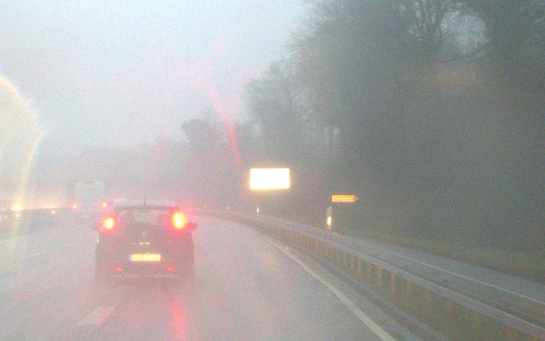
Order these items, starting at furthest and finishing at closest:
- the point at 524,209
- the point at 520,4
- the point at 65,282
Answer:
the point at 520,4
the point at 524,209
the point at 65,282

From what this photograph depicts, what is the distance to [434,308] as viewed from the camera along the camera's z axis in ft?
68.8

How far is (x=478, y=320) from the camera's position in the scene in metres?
18.9

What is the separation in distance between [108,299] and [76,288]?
0.54 meters

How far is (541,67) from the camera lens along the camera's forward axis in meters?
64.0

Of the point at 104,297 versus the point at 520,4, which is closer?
the point at 104,297

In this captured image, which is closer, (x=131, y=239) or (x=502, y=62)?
(x=131, y=239)

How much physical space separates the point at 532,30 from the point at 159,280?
38.7 metres

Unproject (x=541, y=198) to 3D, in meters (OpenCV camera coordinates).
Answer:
(8.26, 0.86, 50.41)

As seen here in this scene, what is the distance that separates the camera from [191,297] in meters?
26.1

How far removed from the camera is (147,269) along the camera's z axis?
2600cm

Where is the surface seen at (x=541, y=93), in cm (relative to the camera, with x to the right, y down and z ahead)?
(1044, -294, 6377)

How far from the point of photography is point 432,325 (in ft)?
62.4

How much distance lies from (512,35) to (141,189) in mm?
38464

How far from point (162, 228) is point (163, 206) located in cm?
42

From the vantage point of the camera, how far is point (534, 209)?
165ft

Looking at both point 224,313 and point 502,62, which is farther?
point 502,62

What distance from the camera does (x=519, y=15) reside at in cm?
6412

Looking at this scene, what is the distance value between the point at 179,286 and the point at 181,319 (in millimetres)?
547

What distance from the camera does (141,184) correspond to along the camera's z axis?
26.2 meters

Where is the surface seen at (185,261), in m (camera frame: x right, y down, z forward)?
(-1.38, 1.44, 26.08)

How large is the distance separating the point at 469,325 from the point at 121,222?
9385mm

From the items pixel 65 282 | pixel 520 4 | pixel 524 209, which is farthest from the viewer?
pixel 520 4
